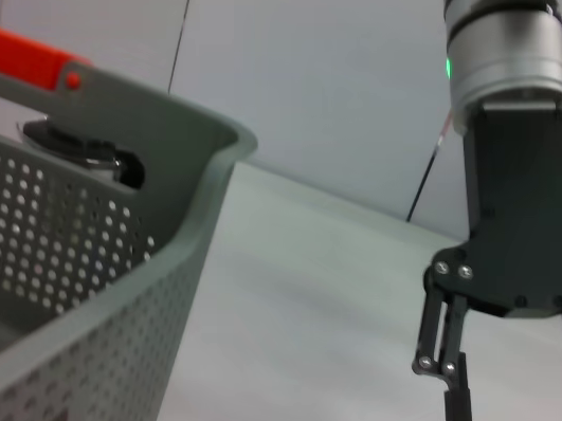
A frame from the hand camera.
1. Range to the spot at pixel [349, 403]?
0.465 m
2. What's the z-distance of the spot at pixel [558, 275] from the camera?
0.287 m
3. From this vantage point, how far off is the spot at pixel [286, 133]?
0.880 m
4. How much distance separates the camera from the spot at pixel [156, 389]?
0.334 m
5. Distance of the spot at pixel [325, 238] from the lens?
0.739 m
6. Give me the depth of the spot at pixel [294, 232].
0.730 m
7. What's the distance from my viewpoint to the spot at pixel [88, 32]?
0.902 m
